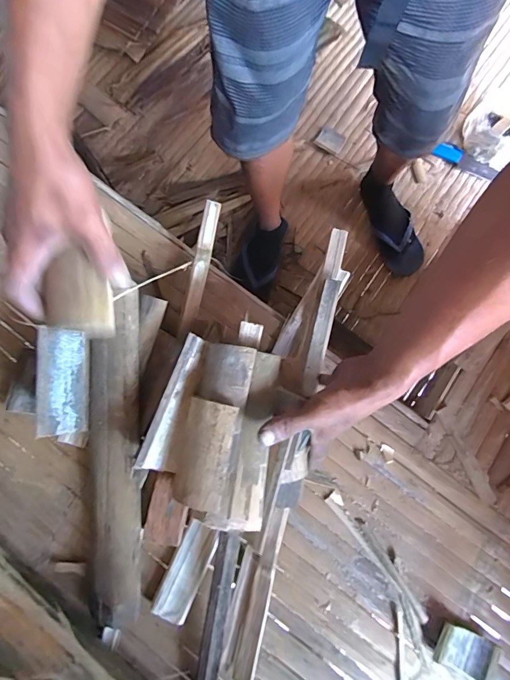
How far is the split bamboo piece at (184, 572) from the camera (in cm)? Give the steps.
Endpoints: (205, 525), (164, 621)
Actual size: about 12.1 cm
Apparent size = sqrt((205 - 164)^2 + (621 - 525)^2) = 104 px
Focal length: about 400 px
Distance from the camera = focal length * actual size / apparent size = 400 * 12.1 / 104 = 46.5 cm
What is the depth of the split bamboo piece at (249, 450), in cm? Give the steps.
Endpoints: (279, 356), (223, 530)
Actual size: about 18.6 cm
Apparent size = sqrt((279 - 223)^2 + (530 - 356)^2) = 183 px
Distance from the camera = focal length * actual size / apparent size = 400 * 18.6 / 183 = 40.7 cm
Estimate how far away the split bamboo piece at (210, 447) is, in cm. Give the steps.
Endpoints: (214, 401), (194, 510)
Actual size: about 11.1 cm
Apparent size = sqrt((214 - 194)^2 + (510 - 401)^2) = 111 px
Distance from the camera = focal length * actual size / apparent size = 400 * 11.1 / 111 = 40.0 cm
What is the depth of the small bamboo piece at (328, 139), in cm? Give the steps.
Endpoints: (317, 133), (342, 147)
Actual size: about 8.1 cm
Apparent size = sqrt((342 - 317)^2 + (147 - 133)^2) = 29 px
Distance from the camera = focal length * actual size / apparent size = 400 * 8.1 / 29 = 111.7 cm
